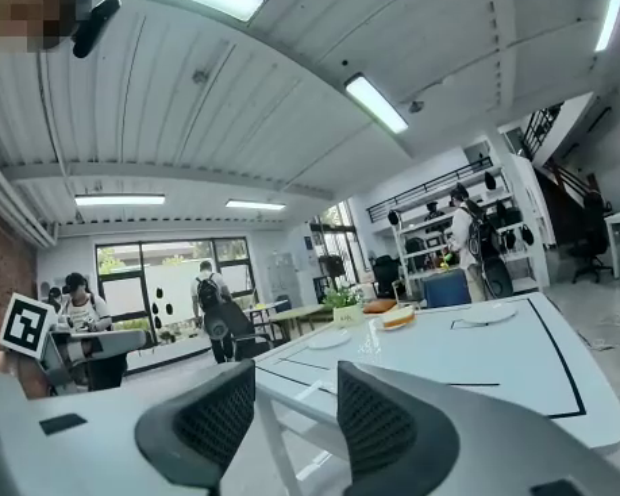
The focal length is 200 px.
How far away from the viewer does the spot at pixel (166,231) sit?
386.4 cm
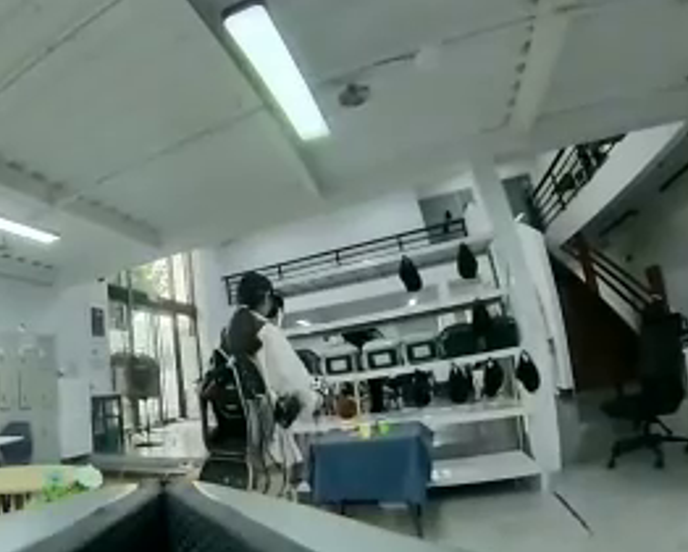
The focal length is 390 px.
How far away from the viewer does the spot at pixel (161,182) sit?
322.4 cm
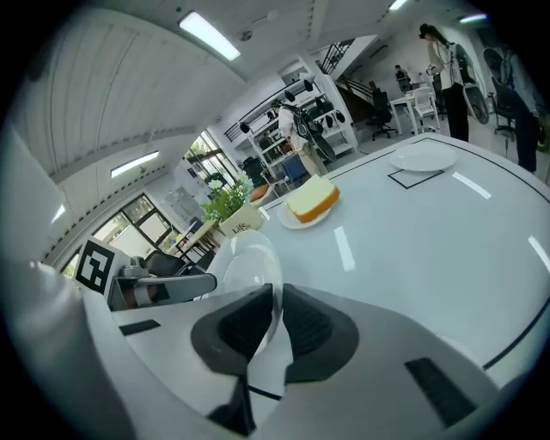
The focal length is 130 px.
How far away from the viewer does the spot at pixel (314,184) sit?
28.9 cm
